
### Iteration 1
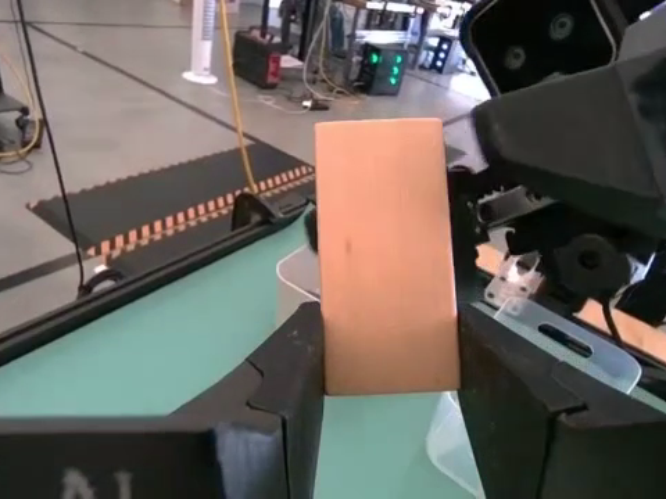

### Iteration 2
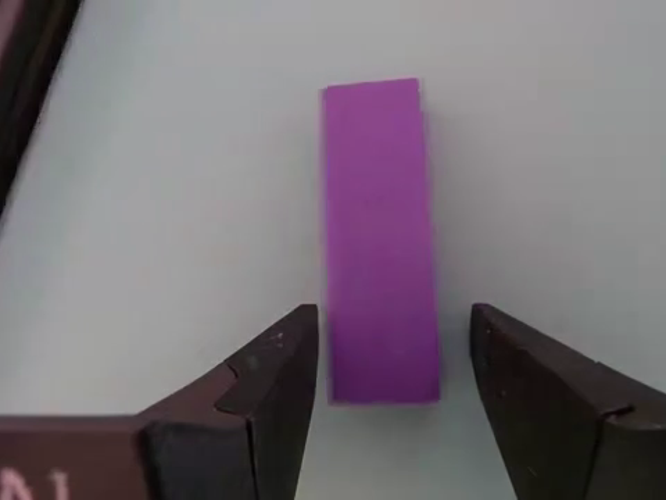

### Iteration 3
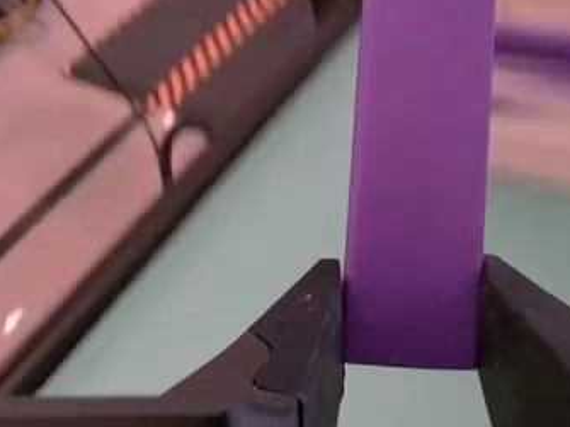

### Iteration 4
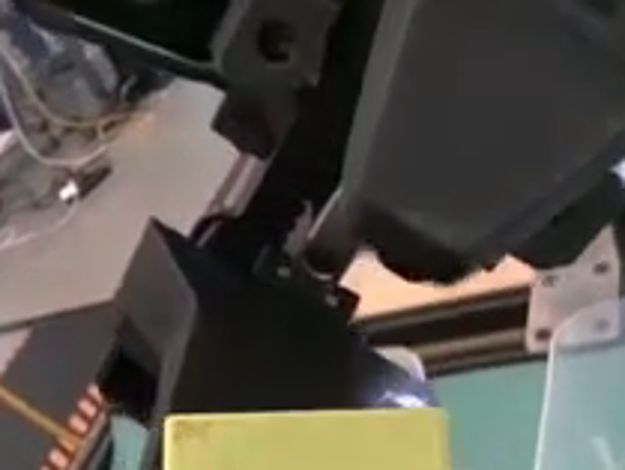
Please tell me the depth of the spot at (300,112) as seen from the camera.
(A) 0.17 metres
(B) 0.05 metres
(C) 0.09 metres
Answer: (A) 0.17 metres
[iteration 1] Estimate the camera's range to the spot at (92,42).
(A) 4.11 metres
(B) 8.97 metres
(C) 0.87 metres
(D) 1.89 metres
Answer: (A) 4.11 metres
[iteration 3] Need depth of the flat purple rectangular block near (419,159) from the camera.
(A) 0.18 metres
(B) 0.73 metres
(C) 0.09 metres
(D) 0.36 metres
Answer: (C) 0.09 metres
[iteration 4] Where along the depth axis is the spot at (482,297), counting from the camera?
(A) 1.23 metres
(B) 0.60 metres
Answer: (B) 0.60 metres
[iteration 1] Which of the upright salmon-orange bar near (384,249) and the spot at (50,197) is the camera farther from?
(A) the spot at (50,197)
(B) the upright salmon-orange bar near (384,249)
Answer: (A) the spot at (50,197)
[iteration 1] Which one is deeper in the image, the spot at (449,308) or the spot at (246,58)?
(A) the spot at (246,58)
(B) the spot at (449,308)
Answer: (A) the spot at (246,58)
